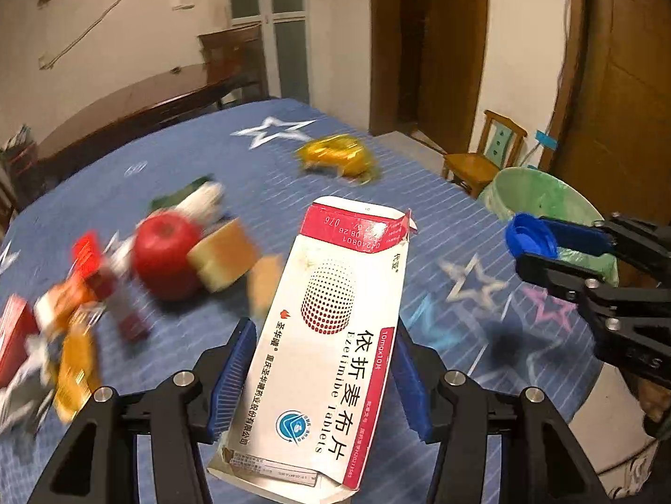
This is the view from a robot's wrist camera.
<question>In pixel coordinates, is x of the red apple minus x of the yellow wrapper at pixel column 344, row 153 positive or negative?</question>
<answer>negative</answer>
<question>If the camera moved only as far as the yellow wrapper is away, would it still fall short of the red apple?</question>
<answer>no</answer>
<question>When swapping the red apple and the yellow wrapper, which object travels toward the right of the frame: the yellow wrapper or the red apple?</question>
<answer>the red apple</answer>
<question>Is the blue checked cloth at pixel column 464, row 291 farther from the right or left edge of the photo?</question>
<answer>left</answer>
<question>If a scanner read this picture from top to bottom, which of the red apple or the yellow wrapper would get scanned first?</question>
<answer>the yellow wrapper</answer>
